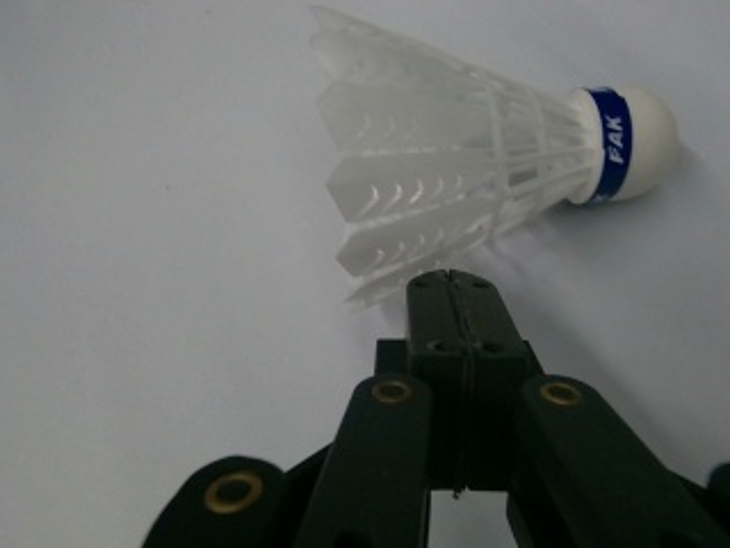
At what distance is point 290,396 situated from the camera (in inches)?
4.95

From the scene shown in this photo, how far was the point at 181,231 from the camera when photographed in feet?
0.51

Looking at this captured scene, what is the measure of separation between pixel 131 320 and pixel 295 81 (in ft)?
0.29

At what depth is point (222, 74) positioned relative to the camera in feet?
0.57

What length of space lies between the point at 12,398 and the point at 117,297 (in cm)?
4.3

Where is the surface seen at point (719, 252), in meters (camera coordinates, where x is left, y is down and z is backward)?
(-0.080, -0.005, -0.107)

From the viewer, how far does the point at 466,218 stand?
0.10 m

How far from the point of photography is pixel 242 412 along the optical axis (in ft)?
0.42

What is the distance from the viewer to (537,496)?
2.45 inches

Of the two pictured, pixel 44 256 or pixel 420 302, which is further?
pixel 44 256

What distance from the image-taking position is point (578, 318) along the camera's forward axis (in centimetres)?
11.1

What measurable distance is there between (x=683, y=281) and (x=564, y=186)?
0.135 ft

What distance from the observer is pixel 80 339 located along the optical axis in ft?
0.50

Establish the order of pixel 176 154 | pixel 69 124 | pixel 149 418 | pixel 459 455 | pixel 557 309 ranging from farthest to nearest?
1. pixel 69 124
2. pixel 176 154
3. pixel 149 418
4. pixel 557 309
5. pixel 459 455

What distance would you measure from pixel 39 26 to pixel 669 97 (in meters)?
0.24

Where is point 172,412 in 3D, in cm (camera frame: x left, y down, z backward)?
(5.1, 3.7, -13.5)

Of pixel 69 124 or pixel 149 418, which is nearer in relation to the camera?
pixel 149 418

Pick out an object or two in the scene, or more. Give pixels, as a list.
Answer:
- shuttlecock (484,160)
